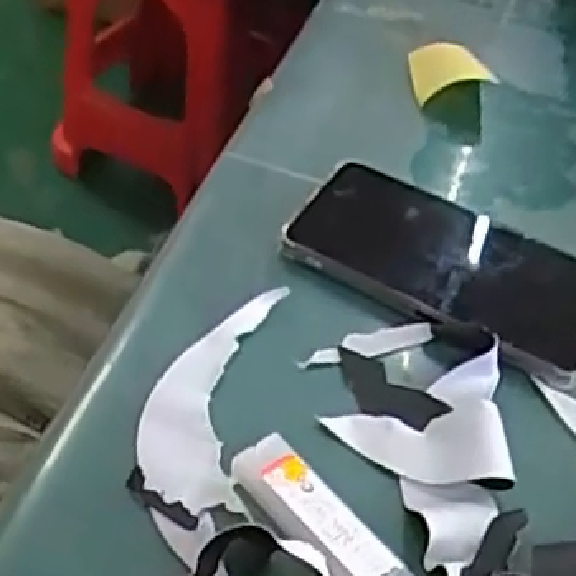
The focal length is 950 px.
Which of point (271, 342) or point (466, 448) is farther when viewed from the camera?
point (271, 342)

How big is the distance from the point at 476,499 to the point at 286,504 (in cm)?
8.2

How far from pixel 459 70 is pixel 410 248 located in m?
0.183

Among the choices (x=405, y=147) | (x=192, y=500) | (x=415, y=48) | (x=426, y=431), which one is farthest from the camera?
(x=415, y=48)

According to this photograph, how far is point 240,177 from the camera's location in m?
0.581

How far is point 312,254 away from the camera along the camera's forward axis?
1.641 ft

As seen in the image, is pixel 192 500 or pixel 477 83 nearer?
pixel 192 500

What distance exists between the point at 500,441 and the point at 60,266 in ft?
2.249

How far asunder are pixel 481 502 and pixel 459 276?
138 mm

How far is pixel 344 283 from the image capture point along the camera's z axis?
496 millimetres

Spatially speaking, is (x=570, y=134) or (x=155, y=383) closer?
(x=155, y=383)

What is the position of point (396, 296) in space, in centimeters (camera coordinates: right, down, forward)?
(5.4, 0.5, 48.4)

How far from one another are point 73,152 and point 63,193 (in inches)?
6.71

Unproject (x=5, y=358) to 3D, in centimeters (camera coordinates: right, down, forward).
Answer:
(-27.5, 6.9, 91.1)

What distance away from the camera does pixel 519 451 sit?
0.452 m

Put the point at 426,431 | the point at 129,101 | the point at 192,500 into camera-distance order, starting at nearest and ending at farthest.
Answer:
the point at 192,500, the point at 426,431, the point at 129,101

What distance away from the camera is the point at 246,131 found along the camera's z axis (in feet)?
1.975

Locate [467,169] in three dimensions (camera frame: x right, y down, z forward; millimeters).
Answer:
(109, -72, 599)

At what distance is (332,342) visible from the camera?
46.5 cm

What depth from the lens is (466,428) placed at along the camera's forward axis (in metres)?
0.426

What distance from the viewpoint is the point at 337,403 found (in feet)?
1.436

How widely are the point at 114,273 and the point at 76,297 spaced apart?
0.192 ft

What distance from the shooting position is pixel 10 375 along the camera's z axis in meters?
0.904
